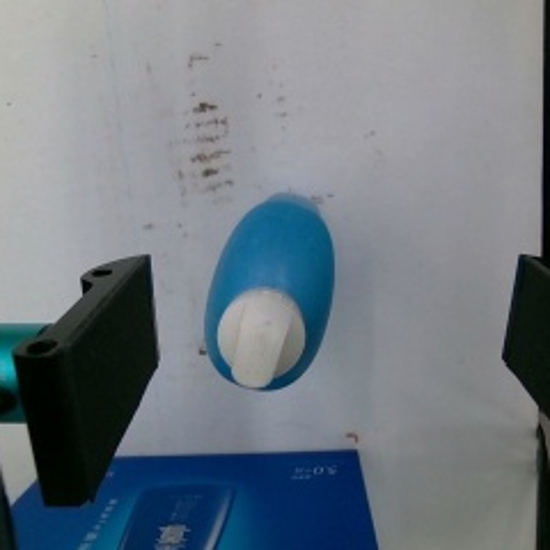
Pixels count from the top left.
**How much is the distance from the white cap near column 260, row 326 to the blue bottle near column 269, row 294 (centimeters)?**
They're about 1.6 centimeters apart.

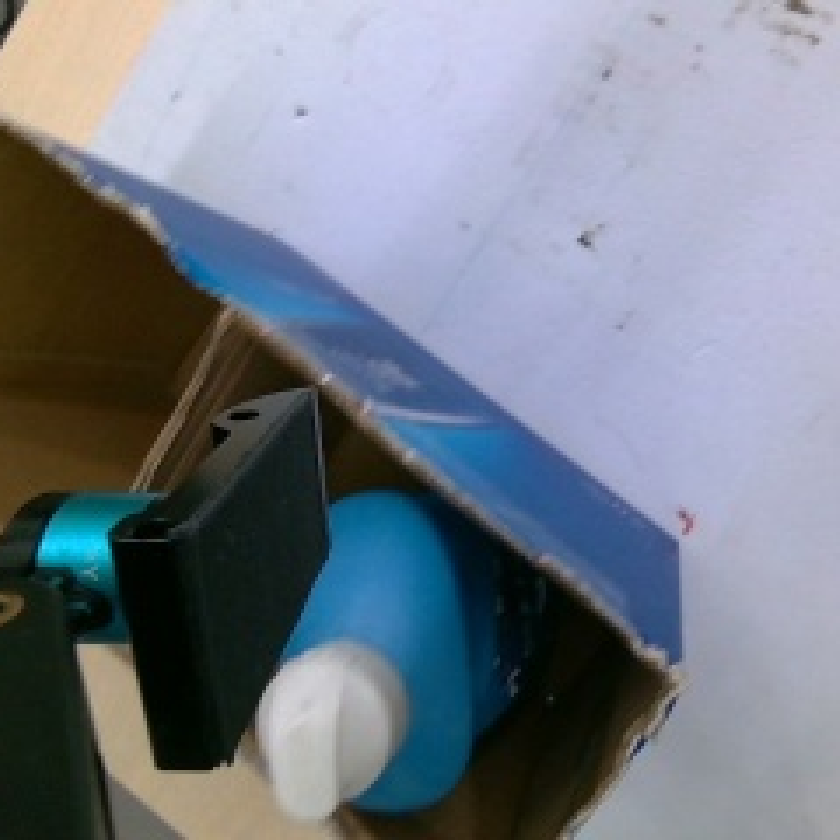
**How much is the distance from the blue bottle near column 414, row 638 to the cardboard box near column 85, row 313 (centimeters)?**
They're about 21.3 centimeters apart.

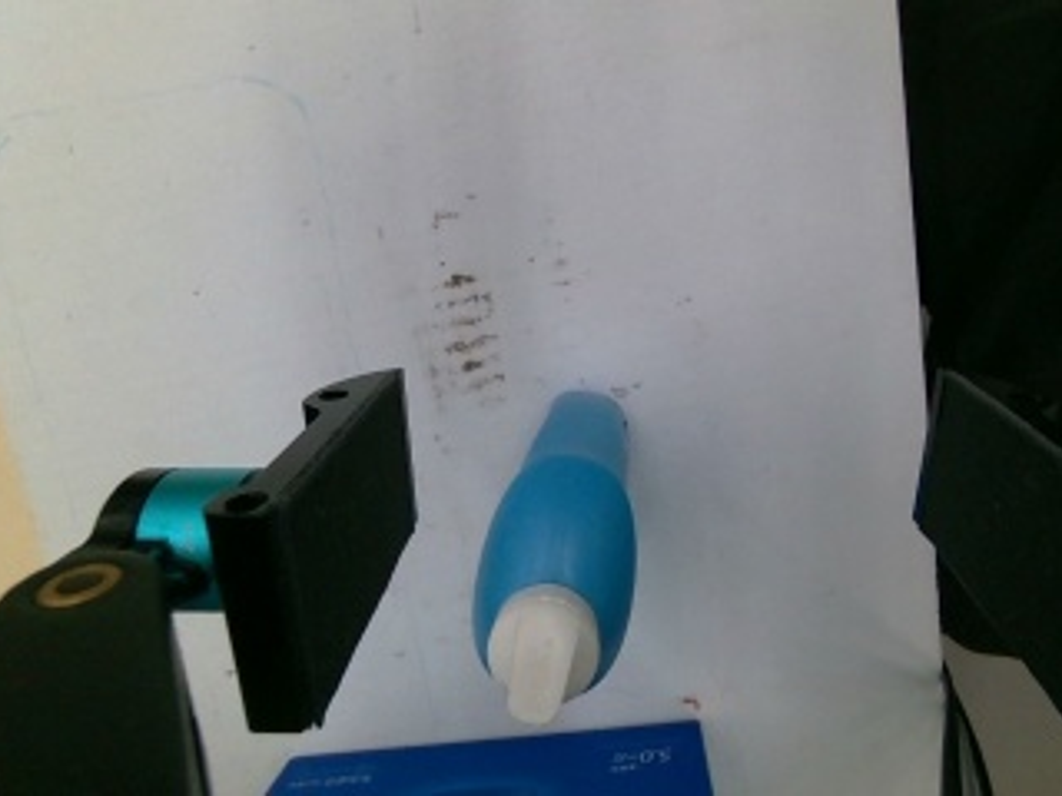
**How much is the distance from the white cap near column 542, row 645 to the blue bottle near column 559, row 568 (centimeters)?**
They're about 2.6 centimeters apart.

